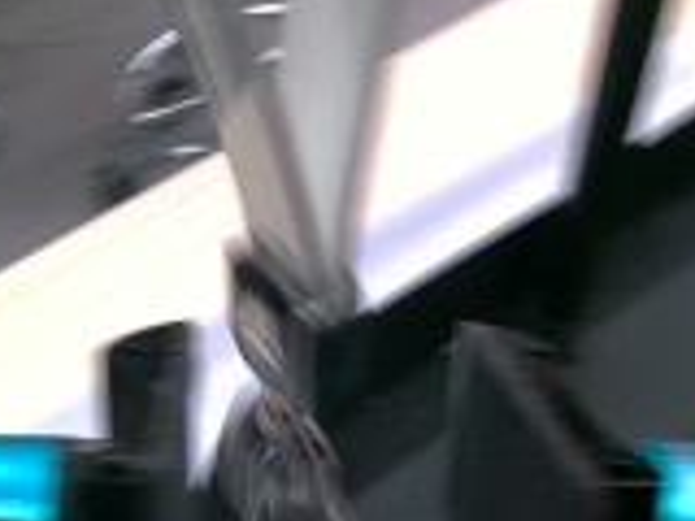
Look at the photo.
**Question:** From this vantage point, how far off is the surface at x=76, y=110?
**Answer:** 1526mm.

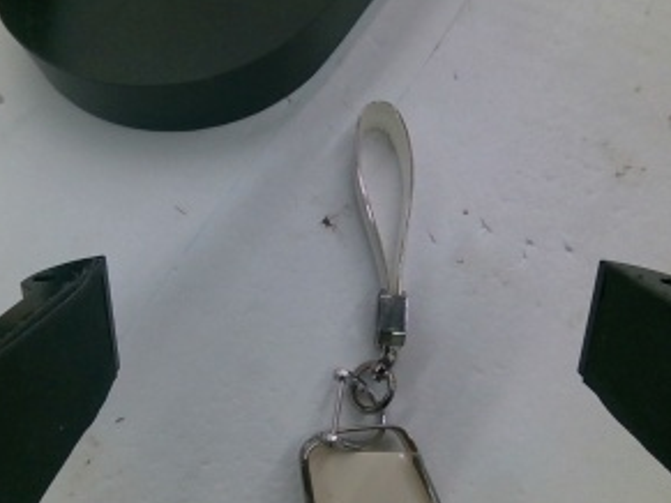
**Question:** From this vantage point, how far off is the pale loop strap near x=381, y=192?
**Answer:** 197mm.

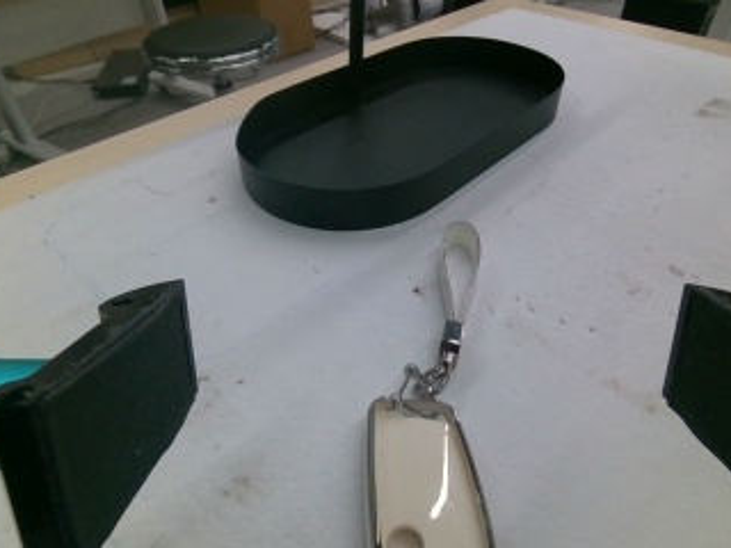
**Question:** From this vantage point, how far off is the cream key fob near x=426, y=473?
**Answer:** 179mm.

